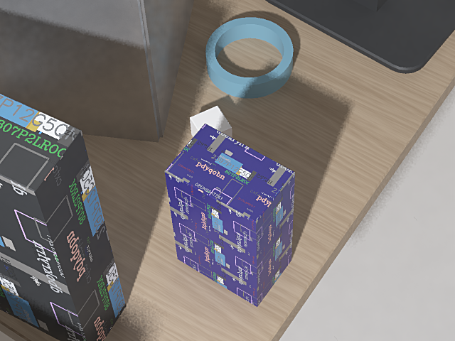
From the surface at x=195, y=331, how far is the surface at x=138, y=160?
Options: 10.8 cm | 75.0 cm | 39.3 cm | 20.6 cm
20.6 cm
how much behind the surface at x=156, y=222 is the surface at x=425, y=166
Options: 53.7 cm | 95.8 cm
95.8 cm
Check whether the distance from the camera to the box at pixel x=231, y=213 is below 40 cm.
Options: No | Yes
No
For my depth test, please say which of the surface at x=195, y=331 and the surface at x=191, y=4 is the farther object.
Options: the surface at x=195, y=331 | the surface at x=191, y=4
the surface at x=191, y=4
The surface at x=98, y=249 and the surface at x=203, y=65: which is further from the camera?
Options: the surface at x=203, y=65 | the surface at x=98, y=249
the surface at x=203, y=65
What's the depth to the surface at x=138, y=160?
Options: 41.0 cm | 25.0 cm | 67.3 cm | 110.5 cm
110.5 cm
